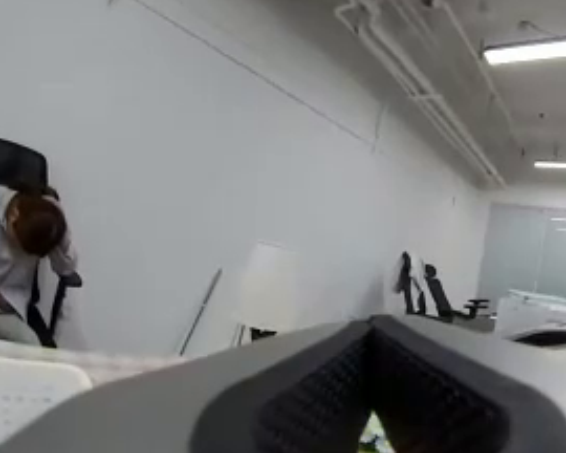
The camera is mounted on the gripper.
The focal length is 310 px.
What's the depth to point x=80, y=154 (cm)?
About 155.9 centimetres
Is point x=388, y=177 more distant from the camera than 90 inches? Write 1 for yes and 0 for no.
1
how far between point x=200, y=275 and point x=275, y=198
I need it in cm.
About 77.5 centimetres
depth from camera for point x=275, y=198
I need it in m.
About 2.418 metres
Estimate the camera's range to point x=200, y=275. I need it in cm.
About 213.5 centimetres
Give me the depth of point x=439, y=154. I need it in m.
About 4.068 metres
